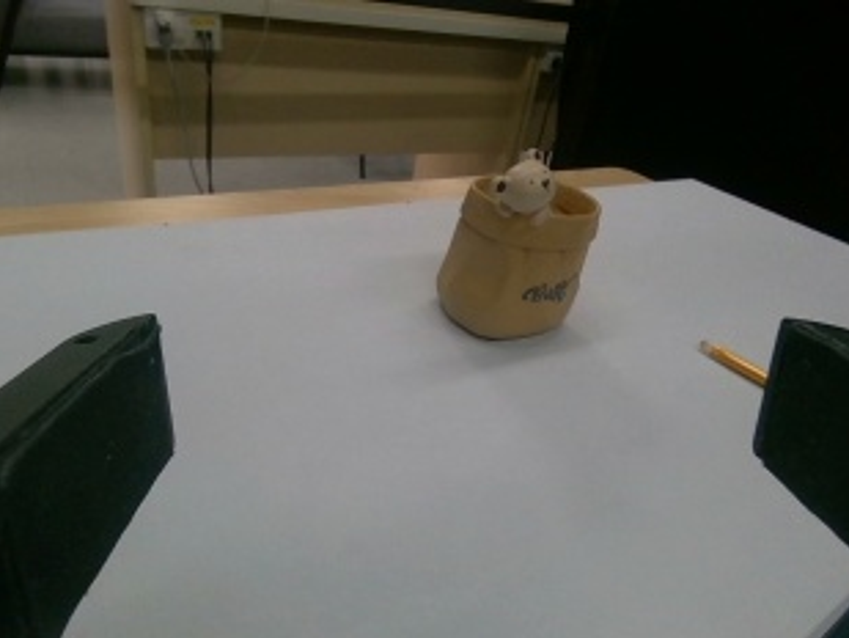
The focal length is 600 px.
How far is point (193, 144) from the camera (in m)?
1.527
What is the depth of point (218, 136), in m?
1.553
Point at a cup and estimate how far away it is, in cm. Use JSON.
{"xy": [520, 262], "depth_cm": 31.8}
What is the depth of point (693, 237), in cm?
53.4
